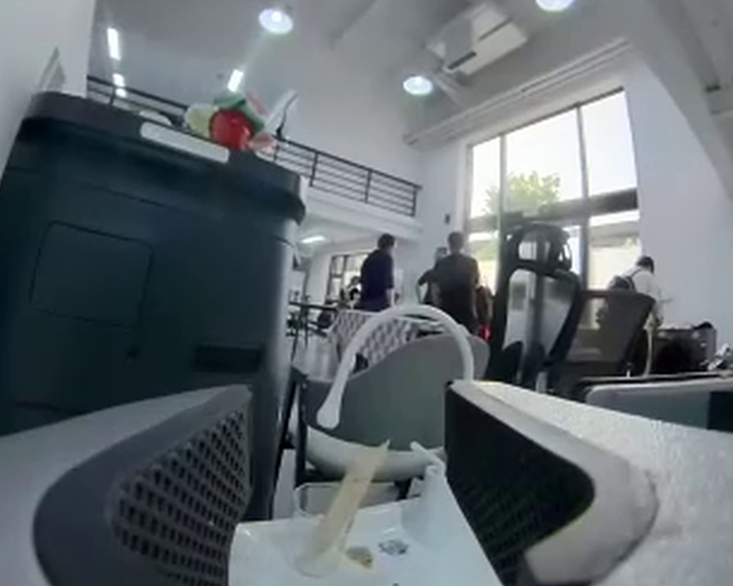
The surface at x=633, y=85 lies at roughly 3.8 metres from the camera.
The distance separating the surface at x=638, y=171 and the surface at x=359, y=1 is roughly 4.9 metres.
From the viewpoint of this photo, the surface at x=390, y=111 is 6.6 metres away.
